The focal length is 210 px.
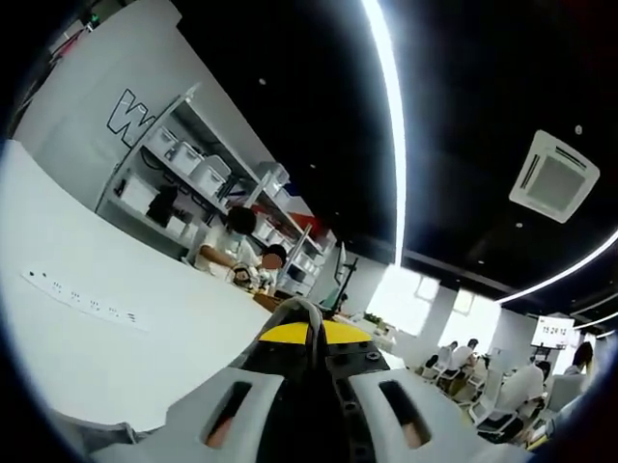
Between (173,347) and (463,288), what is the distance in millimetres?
6204

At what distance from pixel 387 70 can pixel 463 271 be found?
466.4cm

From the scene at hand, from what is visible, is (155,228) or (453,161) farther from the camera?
(453,161)

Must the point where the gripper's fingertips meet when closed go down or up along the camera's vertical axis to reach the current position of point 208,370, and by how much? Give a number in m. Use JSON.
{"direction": "down", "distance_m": 0.199}

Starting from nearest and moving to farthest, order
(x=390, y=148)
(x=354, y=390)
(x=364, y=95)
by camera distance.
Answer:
(x=354, y=390) < (x=364, y=95) < (x=390, y=148)

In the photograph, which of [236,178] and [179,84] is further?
[236,178]

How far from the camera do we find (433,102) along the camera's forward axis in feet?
4.526

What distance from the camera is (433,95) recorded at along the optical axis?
4.313 ft

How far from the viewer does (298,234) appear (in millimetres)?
3741

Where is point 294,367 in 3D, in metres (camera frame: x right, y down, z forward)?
(-0.007, 0.051, 0.064)

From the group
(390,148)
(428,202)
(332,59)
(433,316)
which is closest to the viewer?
(332,59)

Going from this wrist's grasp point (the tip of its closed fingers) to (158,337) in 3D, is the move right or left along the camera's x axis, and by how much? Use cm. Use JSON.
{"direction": "left", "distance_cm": 28.0}

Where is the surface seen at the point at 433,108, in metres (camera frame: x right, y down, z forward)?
(1.144, -1.169, 1.435)

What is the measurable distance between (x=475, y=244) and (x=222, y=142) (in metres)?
4.206

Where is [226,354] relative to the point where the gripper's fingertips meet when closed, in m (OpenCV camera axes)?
(-0.191, 0.225, 0.242)

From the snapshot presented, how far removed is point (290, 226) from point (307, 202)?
100.7 cm

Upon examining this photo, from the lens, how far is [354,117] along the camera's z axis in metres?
2.015

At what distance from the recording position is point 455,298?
4.339m

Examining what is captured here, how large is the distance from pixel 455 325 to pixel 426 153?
4650 mm

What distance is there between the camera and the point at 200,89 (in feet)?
5.986

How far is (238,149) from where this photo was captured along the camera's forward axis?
2.674m

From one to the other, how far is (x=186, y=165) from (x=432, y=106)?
7.885 feet

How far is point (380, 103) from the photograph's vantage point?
1.696 meters

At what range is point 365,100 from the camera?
68.96 inches

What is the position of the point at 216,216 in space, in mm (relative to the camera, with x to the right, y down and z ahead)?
(-1368, -210, 2686)

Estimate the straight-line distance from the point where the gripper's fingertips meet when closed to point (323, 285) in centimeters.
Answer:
517.7

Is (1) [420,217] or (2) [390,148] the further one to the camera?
(1) [420,217]
